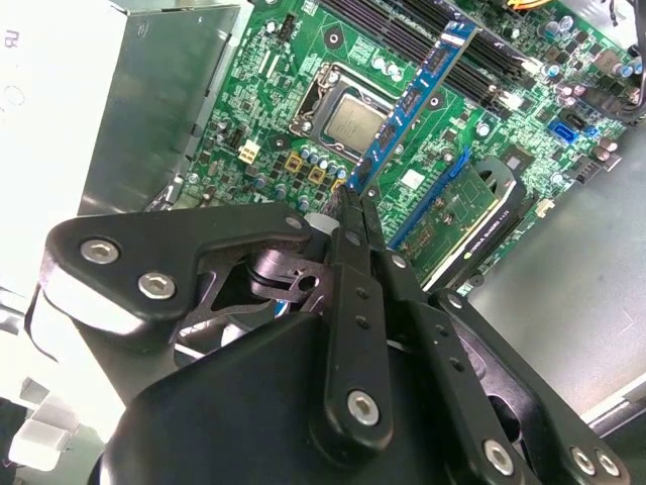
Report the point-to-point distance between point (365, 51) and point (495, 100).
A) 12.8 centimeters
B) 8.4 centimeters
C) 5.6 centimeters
B
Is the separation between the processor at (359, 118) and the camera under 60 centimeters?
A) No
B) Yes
B
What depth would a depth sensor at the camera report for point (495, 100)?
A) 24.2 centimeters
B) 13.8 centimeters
A
